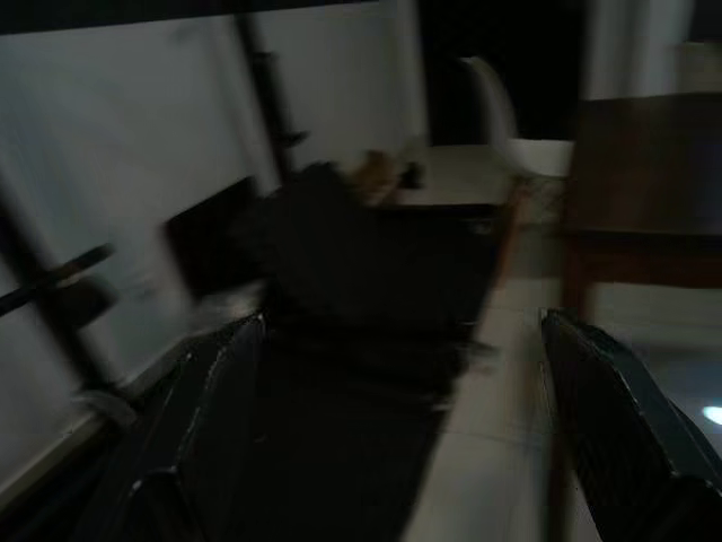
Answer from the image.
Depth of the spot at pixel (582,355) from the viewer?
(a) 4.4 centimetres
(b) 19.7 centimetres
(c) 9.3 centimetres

c

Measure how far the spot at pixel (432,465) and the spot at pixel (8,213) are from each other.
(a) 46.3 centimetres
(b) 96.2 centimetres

b

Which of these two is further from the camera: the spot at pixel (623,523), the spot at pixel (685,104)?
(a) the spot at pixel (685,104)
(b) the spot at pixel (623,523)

a

